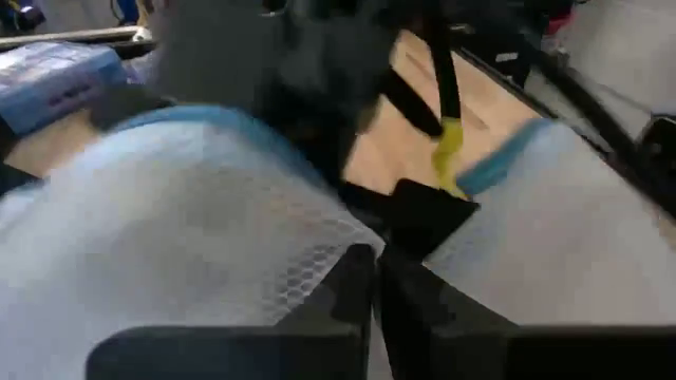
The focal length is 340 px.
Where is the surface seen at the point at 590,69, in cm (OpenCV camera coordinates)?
(150.0, -74.7, 203.0)

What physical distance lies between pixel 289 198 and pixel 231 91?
2.01 inches

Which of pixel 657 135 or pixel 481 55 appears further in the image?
pixel 481 55

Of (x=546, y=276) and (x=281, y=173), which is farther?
(x=546, y=276)

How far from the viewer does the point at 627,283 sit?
0.202 meters

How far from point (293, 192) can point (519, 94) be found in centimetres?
36.8

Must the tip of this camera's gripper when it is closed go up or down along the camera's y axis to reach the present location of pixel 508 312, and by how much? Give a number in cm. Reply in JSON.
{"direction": "down", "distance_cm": 4.7}

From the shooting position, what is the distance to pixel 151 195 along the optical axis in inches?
4.67

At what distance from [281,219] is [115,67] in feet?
1.410

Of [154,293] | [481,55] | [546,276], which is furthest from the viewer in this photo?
[481,55]

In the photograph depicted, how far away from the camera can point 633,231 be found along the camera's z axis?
231 mm

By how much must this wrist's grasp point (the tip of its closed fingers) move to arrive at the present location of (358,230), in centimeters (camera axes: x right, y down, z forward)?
(-0.4, -0.7, 0.5)

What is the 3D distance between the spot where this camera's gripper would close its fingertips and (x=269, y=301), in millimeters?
38

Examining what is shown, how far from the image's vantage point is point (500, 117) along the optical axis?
0.352 m

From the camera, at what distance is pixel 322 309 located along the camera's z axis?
0.063m

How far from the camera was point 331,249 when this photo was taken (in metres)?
0.114

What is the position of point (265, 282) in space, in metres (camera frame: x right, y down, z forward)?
(-0.025, 0.030, 0.115)

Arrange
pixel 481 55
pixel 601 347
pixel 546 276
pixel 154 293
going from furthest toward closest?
pixel 481 55, pixel 546 276, pixel 154 293, pixel 601 347

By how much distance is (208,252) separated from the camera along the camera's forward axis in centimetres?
11.7

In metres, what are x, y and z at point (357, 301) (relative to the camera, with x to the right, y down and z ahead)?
(0.003, 0.021, 0.066)

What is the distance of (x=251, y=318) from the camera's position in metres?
0.111

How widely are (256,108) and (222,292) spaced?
0.230 feet

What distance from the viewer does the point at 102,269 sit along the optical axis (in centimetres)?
11.3

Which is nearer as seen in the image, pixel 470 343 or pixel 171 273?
pixel 470 343

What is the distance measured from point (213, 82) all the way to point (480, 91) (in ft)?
1.137

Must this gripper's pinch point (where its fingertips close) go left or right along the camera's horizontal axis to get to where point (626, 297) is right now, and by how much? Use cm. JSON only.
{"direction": "right", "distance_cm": 15.5}

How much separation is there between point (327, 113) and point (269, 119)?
0.078 feet
